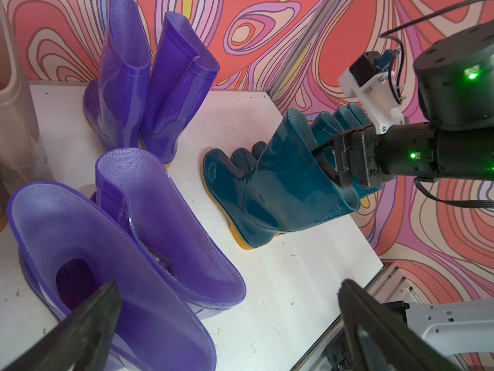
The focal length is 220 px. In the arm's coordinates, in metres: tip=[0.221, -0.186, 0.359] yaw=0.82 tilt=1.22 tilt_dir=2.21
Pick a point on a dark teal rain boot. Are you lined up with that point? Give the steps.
Dark teal rain boot: at (278, 198)
Where the gripper would land if lowered vertically: (125, 349)
Offset right in the image ≈ 0.177 m
Offset up in the image ≈ 0.193 m
Image right, in the arm's axes = (cos(yaw), sin(yaw)) = (cos(0.82), sin(0.82)) = (0.682, 0.731)
Image up, in the arm's axes = (-sin(yaw), cos(yaw)) = (-0.731, 0.682)
Move = offset right × image right + offset up × image up = 0.177 × (0.682, 0.731) + 0.193 × (-0.731, 0.682) = (-0.020, 0.261) m
Target = tip + move = (0.221, -0.186) + (-0.020, 0.261) = (0.201, 0.075) m
Length of the move = √((-0.020)² + 0.261²) = 0.262 m
Lined up (within 0.02 m)? 0.262 ≥ 0.02, so no
